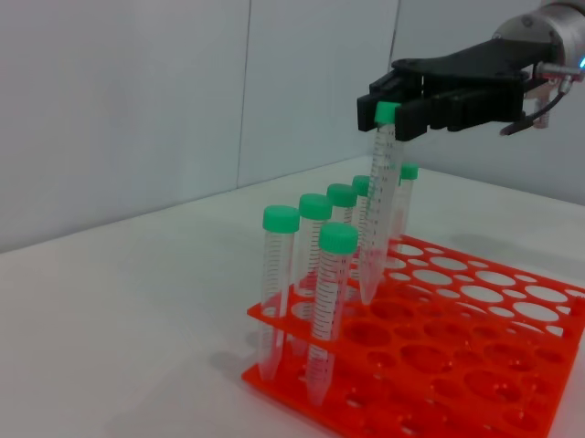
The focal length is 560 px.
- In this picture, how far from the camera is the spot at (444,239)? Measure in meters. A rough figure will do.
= 0.65
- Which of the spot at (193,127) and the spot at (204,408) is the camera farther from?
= spot at (193,127)
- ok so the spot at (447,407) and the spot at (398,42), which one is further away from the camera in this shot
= spot at (398,42)
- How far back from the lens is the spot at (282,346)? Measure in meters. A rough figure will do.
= 0.35
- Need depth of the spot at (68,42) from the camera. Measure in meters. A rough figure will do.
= 0.49
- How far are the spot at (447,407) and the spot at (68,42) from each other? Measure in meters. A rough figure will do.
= 0.42
